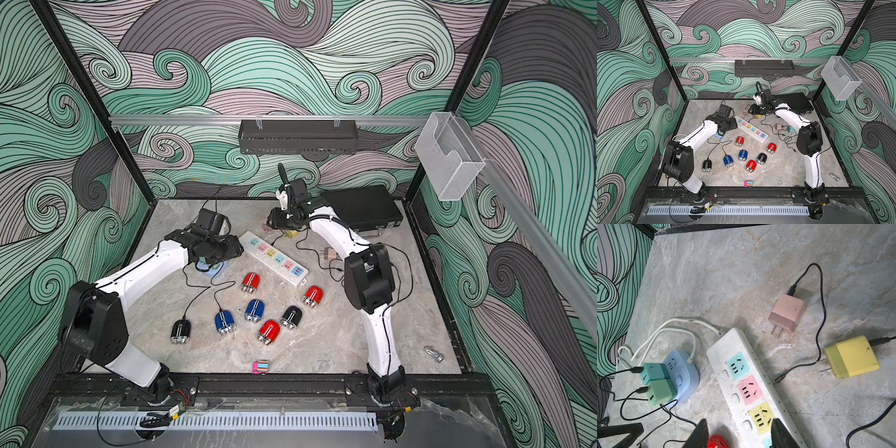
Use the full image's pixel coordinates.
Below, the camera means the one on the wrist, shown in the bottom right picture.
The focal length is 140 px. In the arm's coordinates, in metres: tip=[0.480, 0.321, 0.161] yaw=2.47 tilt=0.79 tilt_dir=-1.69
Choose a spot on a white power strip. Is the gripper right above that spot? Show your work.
White power strip: pixel (728, 352)
Where the gripper would land: (778, 399)
Gap right in the image ≈ -0.080 m
Gap up in the image ≈ 0.069 m
Image right, in the arm's axes = (cos(yaw), sin(yaw)) = (cos(2.47), sin(2.47)) = (-0.783, 0.622)
Image up, in the arm's axes = (-sin(yaw), cos(yaw)) = (-0.622, -0.783)
Move = gap right · image right + gap up · image up = -0.080 · (-0.783, 0.622) + 0.069 · (-0.622, -0.783) = (0.020, -0.104) m
Target = tip + move = (0.480, 0.321) + (0.020, -0.104) = (0.500, 0.217) m
Length of the move = √(0.020² + (-0.104)²) = 0.106 m
Lined up (within 0.02 m)? 0.106 ≥ 0.02, so no
